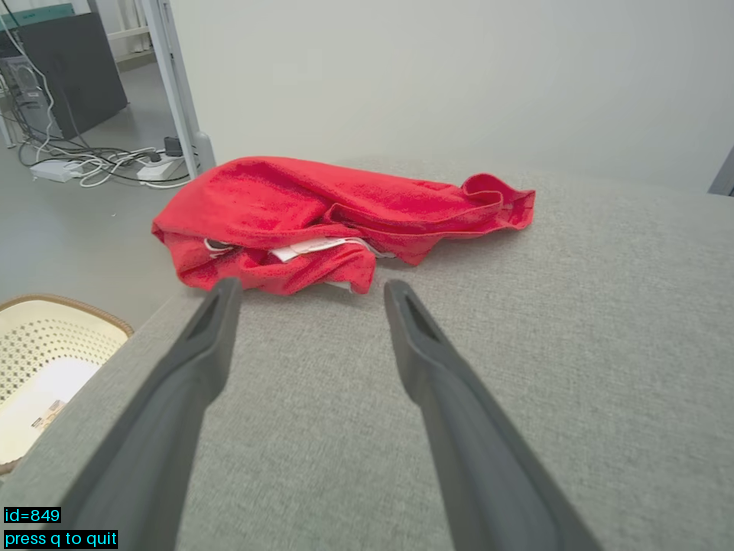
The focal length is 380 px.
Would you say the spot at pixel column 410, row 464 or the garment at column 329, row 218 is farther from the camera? garment at column 329, row 218
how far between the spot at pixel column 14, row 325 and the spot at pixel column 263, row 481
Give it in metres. 0.666
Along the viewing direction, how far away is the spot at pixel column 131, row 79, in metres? 2.398
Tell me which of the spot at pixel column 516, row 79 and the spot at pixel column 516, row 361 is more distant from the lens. spot at pixel column 516, row 79
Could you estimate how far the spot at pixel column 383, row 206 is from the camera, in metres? 0.260
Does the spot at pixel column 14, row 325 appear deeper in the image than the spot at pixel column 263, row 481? yep
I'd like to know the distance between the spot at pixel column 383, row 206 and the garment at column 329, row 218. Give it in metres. 0.038
